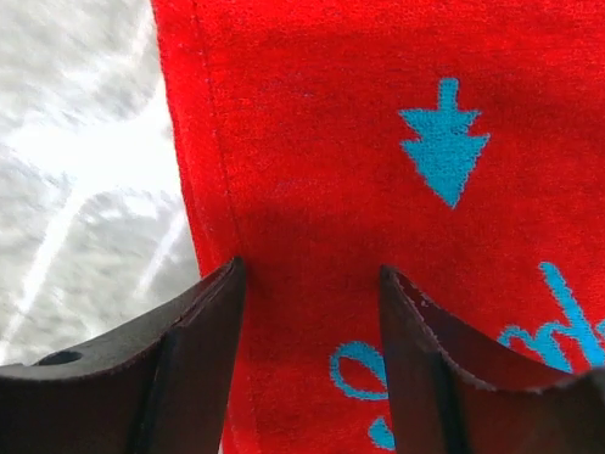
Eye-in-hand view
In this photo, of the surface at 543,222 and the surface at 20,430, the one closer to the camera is the surface at 20,430.
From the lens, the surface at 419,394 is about 3.3 inches away.
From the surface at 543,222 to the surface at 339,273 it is 2.6 inches.
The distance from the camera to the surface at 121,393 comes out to 2.6 inches.
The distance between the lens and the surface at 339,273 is 6.0 inches.
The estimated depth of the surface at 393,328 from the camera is 4.6 inches.
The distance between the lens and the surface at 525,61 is 5.1 inches.
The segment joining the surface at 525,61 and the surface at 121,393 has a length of 5.0 inches.
